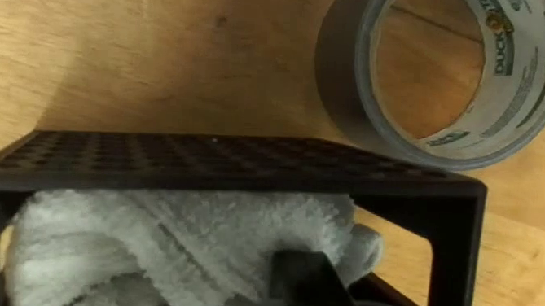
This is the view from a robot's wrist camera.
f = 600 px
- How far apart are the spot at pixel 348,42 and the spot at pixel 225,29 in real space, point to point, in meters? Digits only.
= 0.059
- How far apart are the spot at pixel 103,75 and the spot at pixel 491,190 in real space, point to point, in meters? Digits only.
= 0.201
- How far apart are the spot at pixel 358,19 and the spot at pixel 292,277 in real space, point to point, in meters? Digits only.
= 0.127
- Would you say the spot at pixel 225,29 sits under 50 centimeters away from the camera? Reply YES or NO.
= YES
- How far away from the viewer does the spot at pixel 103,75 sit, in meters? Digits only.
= 0.263
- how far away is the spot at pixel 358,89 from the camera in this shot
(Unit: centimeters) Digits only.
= 24.3
